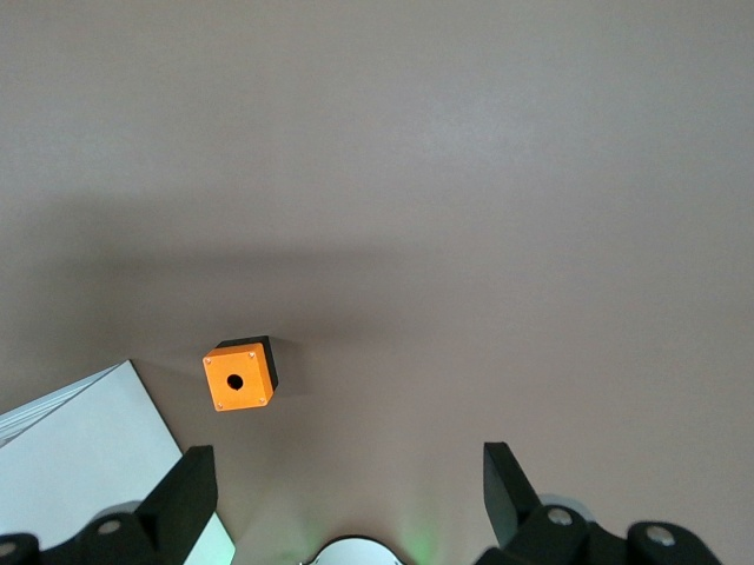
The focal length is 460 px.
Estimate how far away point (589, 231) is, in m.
0.592
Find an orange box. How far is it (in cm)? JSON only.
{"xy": [239, 367], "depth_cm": 59.1}
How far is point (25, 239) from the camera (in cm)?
62.9
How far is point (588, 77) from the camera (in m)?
0.549
